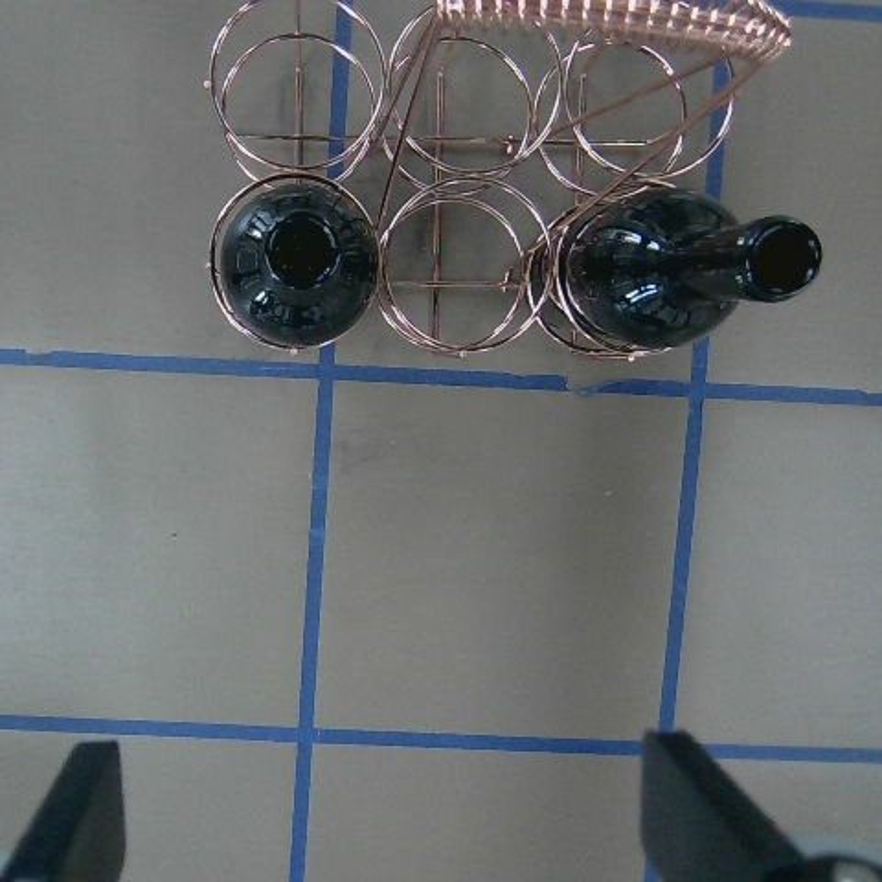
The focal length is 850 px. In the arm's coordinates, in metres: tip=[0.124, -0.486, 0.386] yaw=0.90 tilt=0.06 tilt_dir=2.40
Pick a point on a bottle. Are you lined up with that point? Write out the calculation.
Bottle: pixel (658, 265)
Going straight down, the gripper lands at: (331, 512)
Offset right in the picture ≈ 0.134 m
Offset up in the picture ≈ 0.123 m
Picture right, in the arm's axes = (cos(yaw), sin(yaw)) = (cos(0.90), sin(0.90)) = (0.622, 0.783)
Picture up, in the arm's axes = (-sin(yaw), cos(yaw)) = (-0.783, 0.622)
Move = offset right × picture right + offset up × picture up = 0.134 × (0.622, 0.783) + 0.123 × (-0.783, 0.622) = (-0.013, 0.181) m
Target = tip + move = (0.124, -0.486) + (-0.013, 0.181) = (0.111, -0.305) m
Length of the move = √((-0.013)² + 0.181²) = 0.181 m
Lined up (within 0.02 m)? 0.181 ≥ 0.02, so no
